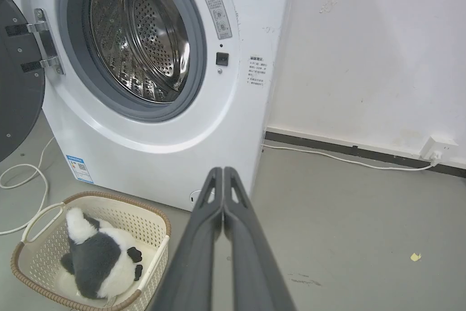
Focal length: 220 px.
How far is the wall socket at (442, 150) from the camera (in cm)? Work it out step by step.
Real size ~ 11.1 cm
Edges: (424, 145), (454, 153)
Apparent size = sqrt((454 - 424)**2 + (153 - 145)**2) = 31 px
Distance = focal length * real size / apparent size = 220 * 11.1 / 31 = 78.8 cm
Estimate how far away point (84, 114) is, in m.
0.58
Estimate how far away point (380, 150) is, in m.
0.93
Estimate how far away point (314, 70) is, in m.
0.84
